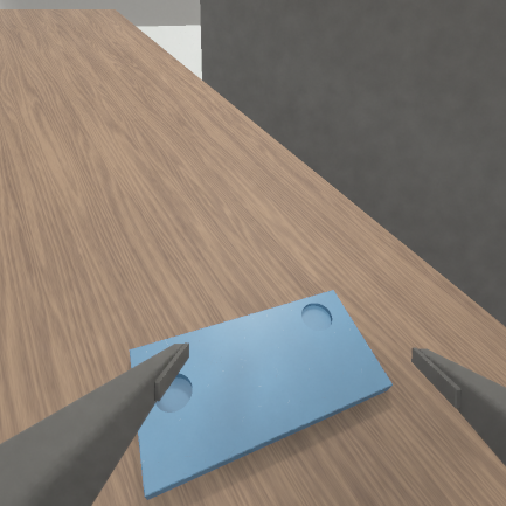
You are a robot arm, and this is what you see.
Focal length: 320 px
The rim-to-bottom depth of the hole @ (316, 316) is 4 millimetres.
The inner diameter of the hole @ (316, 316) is 27 millimetres.
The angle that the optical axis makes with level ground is 48°.
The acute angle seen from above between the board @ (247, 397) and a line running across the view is 20°.
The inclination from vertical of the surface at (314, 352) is 90°.
